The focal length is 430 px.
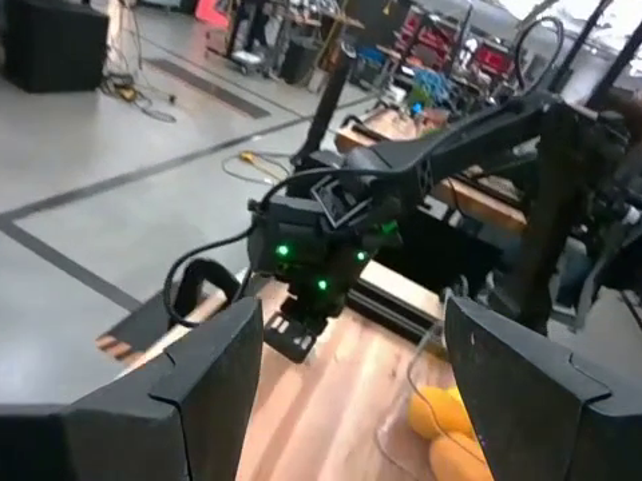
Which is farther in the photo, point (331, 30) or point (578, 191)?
point (331, 30)

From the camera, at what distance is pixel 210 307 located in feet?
1.835

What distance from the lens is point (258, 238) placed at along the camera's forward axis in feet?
1.411

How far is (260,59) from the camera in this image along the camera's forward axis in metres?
5.409

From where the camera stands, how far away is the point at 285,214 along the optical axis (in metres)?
0.407

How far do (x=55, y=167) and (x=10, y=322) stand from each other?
1161 mm

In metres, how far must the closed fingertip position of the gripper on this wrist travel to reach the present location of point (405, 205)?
0.318

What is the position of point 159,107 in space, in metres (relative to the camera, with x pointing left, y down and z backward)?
(1.333, -1.099, -3.573)

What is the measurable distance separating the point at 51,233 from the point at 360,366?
5.934 ft

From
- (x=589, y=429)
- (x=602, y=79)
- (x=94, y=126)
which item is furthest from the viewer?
(x=94, y=126)

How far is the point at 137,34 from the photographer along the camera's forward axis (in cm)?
480.5

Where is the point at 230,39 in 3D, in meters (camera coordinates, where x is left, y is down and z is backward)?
(1.103, -2.456, -5.282)

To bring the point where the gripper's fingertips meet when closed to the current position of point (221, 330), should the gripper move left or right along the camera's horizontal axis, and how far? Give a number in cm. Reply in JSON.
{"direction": "left", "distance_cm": 2.9}

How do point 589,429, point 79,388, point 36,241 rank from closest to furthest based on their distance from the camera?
point 589,429, point 79,388, point 36,241

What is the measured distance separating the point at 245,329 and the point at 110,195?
2.484 meters

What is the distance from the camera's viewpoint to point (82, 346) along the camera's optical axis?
57.99 inches

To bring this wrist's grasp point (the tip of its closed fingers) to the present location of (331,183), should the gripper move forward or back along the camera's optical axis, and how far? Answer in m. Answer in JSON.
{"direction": "forward", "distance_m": 0.326}

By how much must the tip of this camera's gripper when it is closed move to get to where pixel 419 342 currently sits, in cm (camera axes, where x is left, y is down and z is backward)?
(-14.5, 14.1, -57.2)

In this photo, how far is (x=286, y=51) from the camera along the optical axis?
5.340 meters

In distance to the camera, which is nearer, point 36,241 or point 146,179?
point 36,241

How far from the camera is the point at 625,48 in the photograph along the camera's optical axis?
1.383 m

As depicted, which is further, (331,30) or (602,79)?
(331,30)

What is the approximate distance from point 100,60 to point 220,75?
78.14 inches

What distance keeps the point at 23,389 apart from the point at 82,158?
1.610 meters

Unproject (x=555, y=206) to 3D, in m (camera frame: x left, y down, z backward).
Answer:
(-0.282, -0.041, -0.519)

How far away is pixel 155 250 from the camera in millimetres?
2052

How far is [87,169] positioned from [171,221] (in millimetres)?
612
